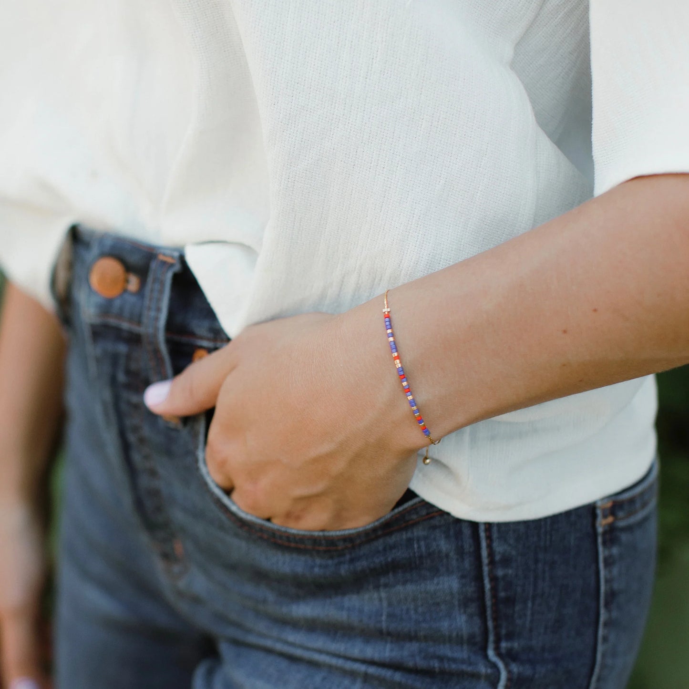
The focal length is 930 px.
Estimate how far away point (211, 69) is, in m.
0.349
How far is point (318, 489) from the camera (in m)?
0.343
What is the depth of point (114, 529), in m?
0.503
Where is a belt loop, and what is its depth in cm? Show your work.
Position in the image: (158, 314)
Edges: (153, 382), (162, 253)
Apparent size = √((162 - 153)² + (382 - 253)²) = 129 px
True size ≈ 5.3 cm
Depth = focal length × true size / apparent size = 930 × 5.3 / 129 = 38.2 cm
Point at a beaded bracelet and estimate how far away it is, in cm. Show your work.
Position in the image: (405, 382)
Edges: (385, 289), (430, 463)
Apparent size = √((430 - 385)² + (463 - 289)²) = 180 px
True size ≈ 6.1 cm
Depth = focal length × true size / apparent size = 930 × 6.1 / 180 = 31.5 cm
